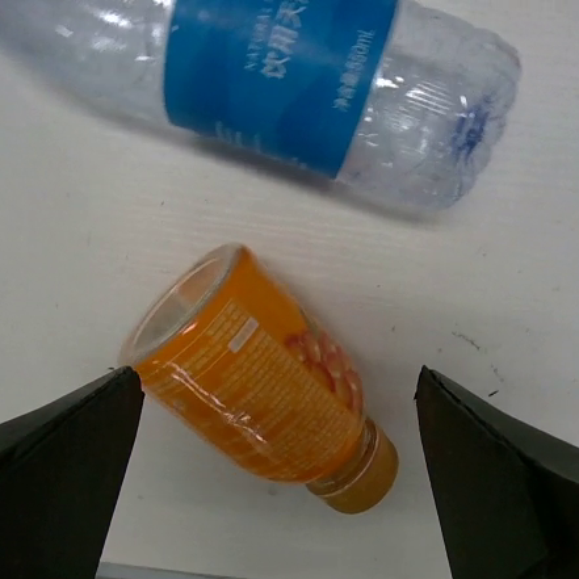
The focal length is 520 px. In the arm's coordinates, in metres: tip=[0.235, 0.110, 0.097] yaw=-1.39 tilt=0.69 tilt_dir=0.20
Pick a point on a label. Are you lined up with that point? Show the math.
Label: pixel (268, 78)
Where the gripper would land, going straight down: (281, 361)
Offset right in the image ≈ -0.004 m
Offset up in the image ≈ 0.088 m
Image right, in the arm's axes = (cos(yaw), sin(yaw)) = (cos(-1.39), sin(-1.39)) = (0.180, -0.984)
Image up, in the arm's axes = (-sin(yaw), cos(yaw)) = (0.984, 0.180)
Move = offset right * image right + offset up * image up = -0.004 * (0.180, -0.984) + 0.088 * (0.984, 0.180) = (0.086, 0.020) m
Goal = tip + move = (0.235, 0.110) + (0.086, 0.020) = (0.321, 0.130) m
Length of the move = sqrt(0.086^2 + 0.020^2) = 0.088 m
Lined up (within 0.02 m)? 0.088 >= 0.02, so no
